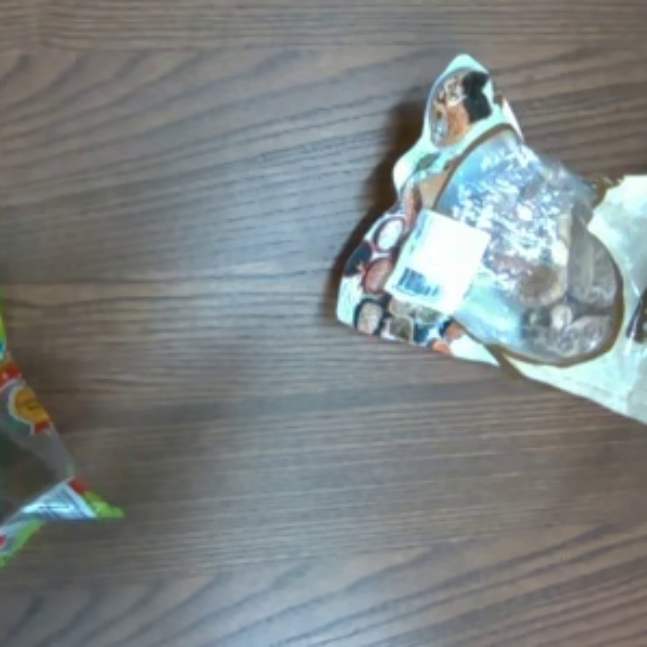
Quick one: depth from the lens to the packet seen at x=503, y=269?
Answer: 14.4 inches
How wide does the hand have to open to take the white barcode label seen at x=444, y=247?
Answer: 1.6 inches
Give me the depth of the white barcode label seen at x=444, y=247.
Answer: 14.3 inches
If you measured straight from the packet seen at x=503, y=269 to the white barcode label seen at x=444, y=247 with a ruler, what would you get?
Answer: 1.3 inches
